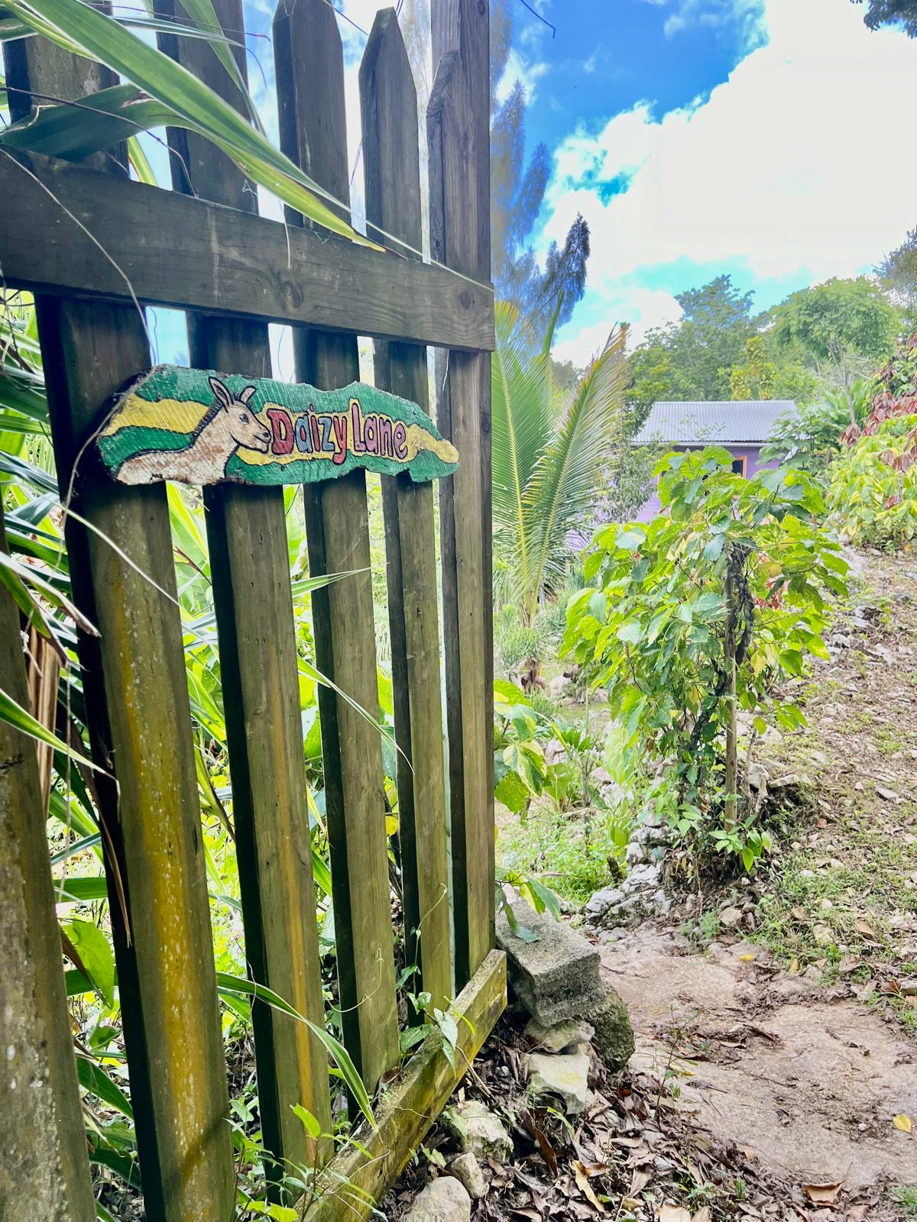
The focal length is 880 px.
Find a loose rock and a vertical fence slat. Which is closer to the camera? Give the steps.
Loose rock: pixel (611, 1030), depth ~ 229.1 cm
Vertical fence slat: pixel (411, 522), depth ~ 170.0 cm
Depths: 170.0 < 229.1
Closer: vertical fence slat
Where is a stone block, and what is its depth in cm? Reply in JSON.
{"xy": [550, 967], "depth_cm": 218.9}
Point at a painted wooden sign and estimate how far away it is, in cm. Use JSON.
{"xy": [263, 431], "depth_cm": 127.7}
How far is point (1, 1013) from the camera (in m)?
1.004
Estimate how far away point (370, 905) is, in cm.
163.3
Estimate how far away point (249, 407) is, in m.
1.255
